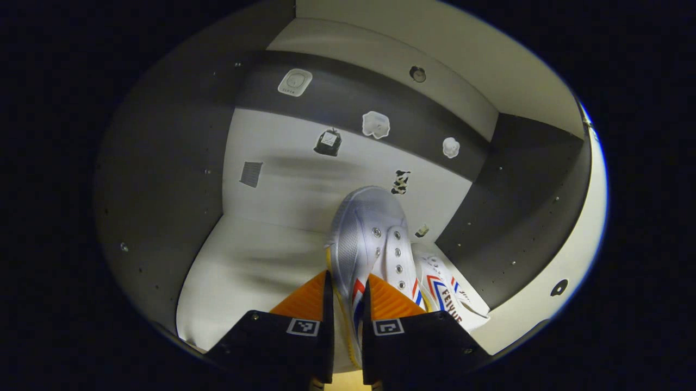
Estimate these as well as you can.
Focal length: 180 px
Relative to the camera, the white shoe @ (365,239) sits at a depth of 5 in.
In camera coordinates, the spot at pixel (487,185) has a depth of 12 in.
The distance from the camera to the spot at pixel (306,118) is 8 in.
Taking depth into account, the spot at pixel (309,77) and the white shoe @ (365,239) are 10 in apart.
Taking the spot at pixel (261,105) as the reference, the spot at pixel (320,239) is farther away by 4 in.
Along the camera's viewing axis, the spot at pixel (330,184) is 11 in out.
